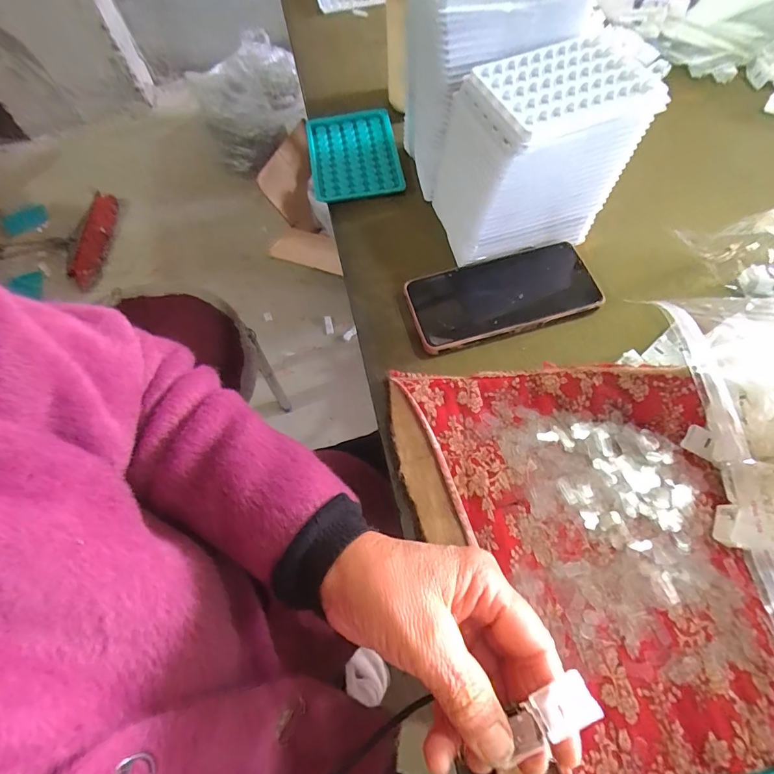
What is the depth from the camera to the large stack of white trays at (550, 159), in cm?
37.6
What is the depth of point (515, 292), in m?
0.379
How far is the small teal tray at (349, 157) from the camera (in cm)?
47.0
